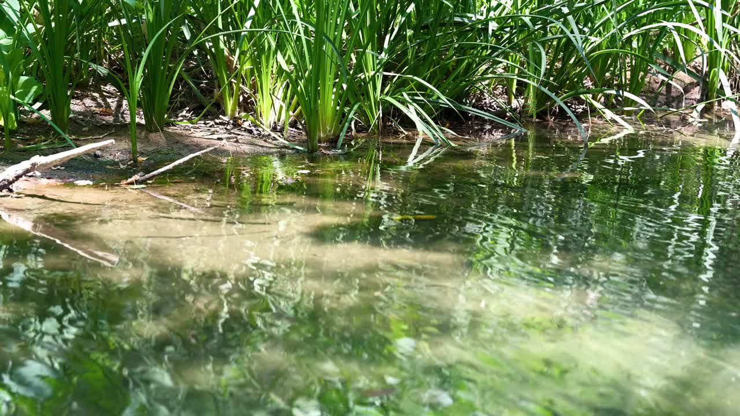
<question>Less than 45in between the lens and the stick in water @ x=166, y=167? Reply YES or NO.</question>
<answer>NO</answer>
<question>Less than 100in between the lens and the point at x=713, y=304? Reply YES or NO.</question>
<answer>YES</answer>
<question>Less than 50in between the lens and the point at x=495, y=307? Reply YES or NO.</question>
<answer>NO</answer>
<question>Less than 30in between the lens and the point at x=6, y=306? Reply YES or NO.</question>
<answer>NO</answer>
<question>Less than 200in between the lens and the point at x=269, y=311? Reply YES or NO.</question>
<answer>YES</answer>
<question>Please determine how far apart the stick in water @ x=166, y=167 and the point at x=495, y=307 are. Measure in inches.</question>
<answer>37.9</answer>
